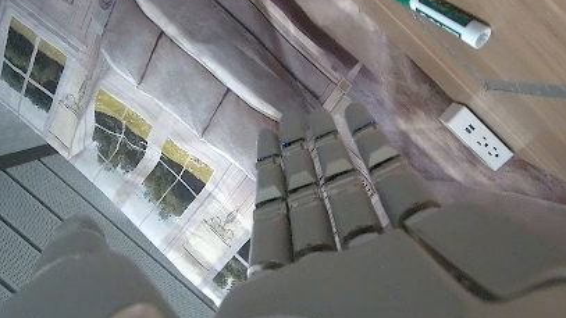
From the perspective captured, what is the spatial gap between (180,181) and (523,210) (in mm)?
844

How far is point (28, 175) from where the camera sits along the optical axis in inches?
64.70

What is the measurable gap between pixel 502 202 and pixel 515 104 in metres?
0.379

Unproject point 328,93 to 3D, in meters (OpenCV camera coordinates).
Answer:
(0.107, -0.138, 0.737)

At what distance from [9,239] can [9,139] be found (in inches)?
21.11

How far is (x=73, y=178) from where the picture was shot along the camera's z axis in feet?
5.839

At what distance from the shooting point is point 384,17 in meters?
0.568

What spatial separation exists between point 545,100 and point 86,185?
6.709 feet

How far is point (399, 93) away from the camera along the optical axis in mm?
696

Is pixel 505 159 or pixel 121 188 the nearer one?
pixel 505 159

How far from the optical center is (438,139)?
0.694 meters

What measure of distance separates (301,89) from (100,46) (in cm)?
49.8

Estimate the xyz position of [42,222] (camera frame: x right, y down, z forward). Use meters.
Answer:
(-1.177, 0.291, 1.506)

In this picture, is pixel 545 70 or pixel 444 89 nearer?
pixel 545 70

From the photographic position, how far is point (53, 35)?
0.852 metres

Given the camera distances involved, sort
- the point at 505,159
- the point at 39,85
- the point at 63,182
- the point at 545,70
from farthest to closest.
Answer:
the point at 63,182 → the point at 39,85 → the point at 505,159 → the point at 545,70

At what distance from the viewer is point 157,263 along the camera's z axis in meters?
1.656

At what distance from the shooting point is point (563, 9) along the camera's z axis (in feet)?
0.629

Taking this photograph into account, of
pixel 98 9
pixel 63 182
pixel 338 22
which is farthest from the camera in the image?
pixel 63 182

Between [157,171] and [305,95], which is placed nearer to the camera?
[305,95]

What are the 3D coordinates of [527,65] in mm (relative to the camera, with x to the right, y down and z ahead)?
(219, -76, 285)

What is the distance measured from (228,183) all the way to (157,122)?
22.8cm

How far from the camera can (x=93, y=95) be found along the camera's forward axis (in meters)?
0.793
